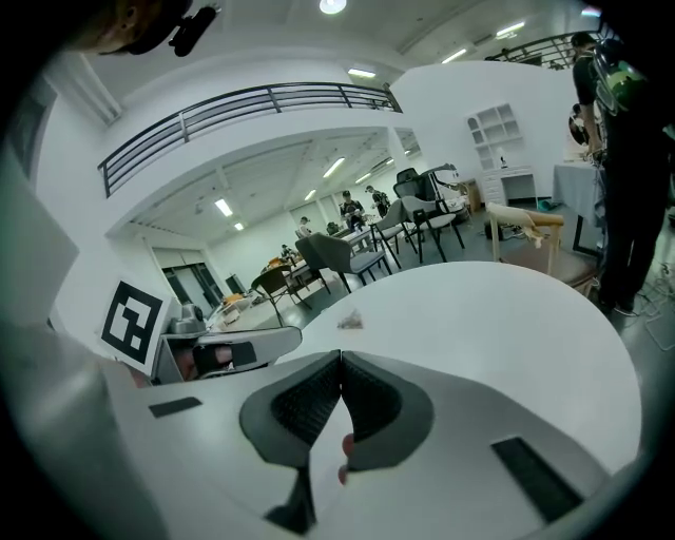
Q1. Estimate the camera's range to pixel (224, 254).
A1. 194.1 in.

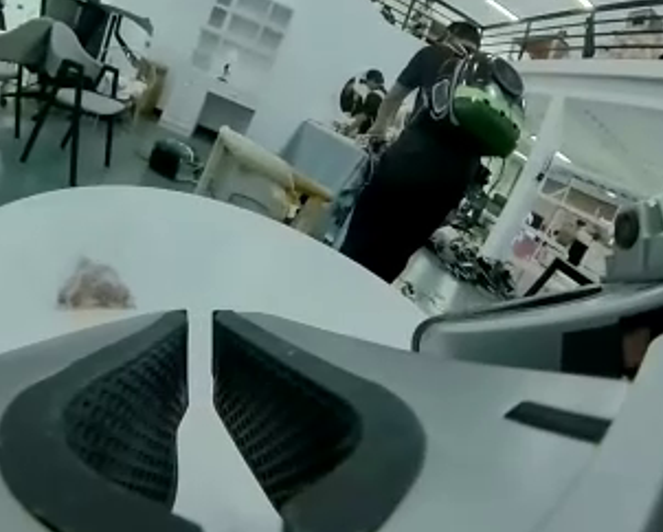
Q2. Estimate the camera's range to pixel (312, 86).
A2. 156.4 in.

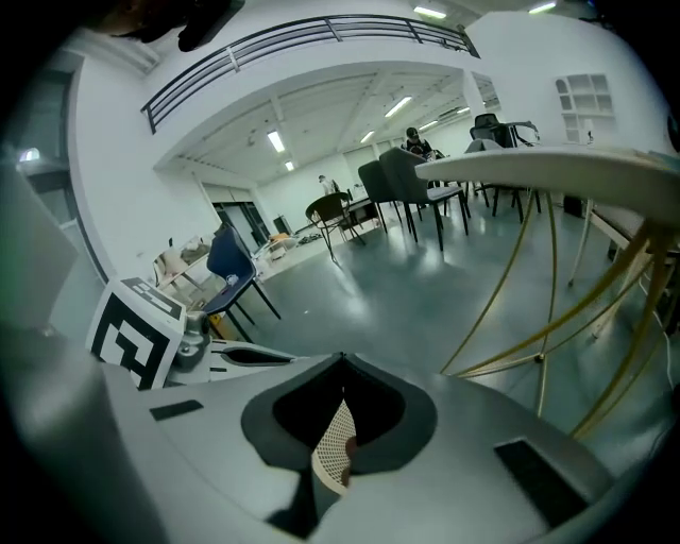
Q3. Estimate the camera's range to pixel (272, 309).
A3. 51.6 in.

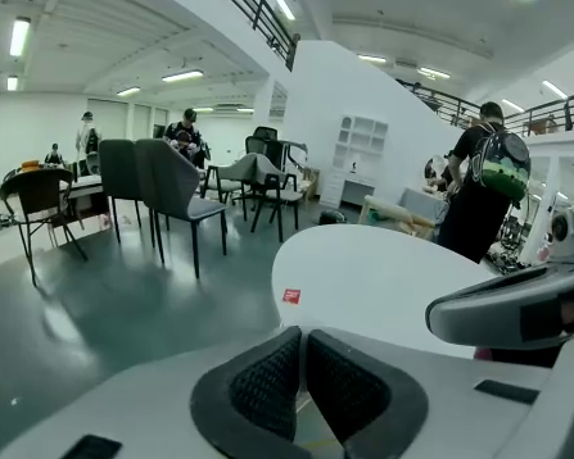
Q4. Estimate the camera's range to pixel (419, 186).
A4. 145.4 in.

